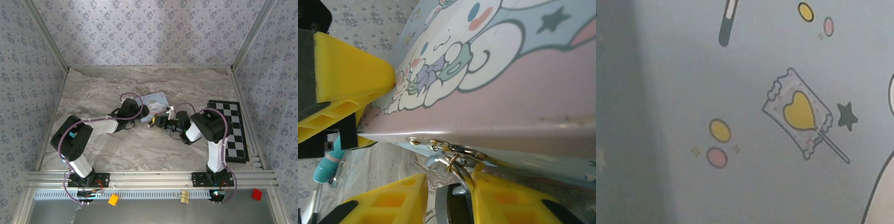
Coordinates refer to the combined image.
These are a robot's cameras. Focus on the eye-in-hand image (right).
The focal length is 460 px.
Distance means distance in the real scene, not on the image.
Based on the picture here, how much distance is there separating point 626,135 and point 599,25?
22 mm

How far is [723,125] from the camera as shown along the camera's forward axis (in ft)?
0.249

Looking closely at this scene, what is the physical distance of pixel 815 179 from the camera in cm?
8.5

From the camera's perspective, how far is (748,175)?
0.252 ft

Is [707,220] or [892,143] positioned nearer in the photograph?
[707,220]

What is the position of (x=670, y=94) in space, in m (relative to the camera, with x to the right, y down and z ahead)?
(-0.012, -0.003, 0.072)

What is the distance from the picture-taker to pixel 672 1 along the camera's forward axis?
0.075 metres

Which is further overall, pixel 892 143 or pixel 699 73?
pixel 892 143

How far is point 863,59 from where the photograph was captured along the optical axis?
0.098m

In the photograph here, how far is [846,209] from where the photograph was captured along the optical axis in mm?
88

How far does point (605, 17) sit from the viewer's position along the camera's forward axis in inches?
3.25

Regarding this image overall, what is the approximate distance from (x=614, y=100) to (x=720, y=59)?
0.068 feet

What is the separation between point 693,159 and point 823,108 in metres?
0.030

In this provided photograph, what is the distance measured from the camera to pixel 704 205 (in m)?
0.071

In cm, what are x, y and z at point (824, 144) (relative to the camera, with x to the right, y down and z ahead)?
(1.5, 0.6, 8.8)
